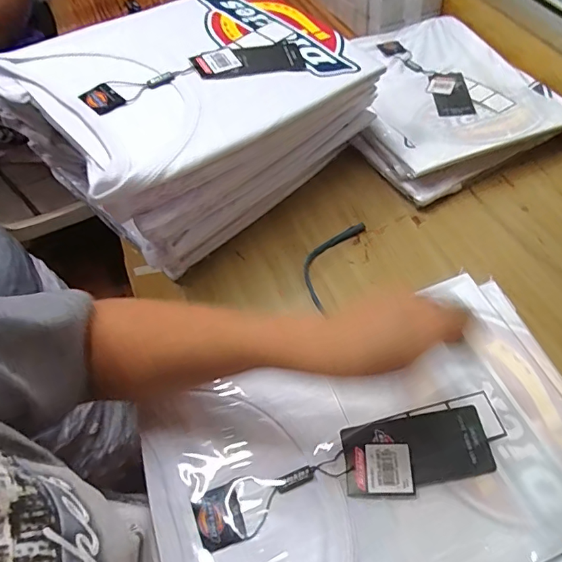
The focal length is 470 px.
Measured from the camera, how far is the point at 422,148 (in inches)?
22.91

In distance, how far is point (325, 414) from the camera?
373 millimetres

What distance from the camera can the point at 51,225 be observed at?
1.334 metres

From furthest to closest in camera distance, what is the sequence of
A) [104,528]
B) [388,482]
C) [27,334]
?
1. [388,482]
2. [27,334]
3. [104,528]

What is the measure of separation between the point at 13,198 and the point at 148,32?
890mm

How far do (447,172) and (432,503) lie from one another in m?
0.422

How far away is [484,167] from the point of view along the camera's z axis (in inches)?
24.12

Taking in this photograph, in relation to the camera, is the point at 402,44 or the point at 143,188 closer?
the point at 143,188

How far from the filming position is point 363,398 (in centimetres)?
37.8

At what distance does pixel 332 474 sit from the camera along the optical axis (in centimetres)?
34.7

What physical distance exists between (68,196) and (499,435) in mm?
1246

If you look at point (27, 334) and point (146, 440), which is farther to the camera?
point (146, 440)

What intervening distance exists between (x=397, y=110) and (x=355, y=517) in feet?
1.710

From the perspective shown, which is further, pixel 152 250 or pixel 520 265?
pixel 520 265

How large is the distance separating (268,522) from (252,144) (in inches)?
12.90

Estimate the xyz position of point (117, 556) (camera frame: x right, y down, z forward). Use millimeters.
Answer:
(-76, 128, 220)

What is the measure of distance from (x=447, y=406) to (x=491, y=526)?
0.087 metres

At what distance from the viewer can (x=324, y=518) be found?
329 millimetres

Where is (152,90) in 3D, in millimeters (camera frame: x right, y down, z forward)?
(-129, -193, 477)

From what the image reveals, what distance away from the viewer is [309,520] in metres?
0.328

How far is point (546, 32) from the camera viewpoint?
2.236 feet

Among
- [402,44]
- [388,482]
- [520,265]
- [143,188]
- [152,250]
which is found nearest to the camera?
[388,482]

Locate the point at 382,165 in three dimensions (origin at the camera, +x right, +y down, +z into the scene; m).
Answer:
(0.134, -0.151, 0.606)
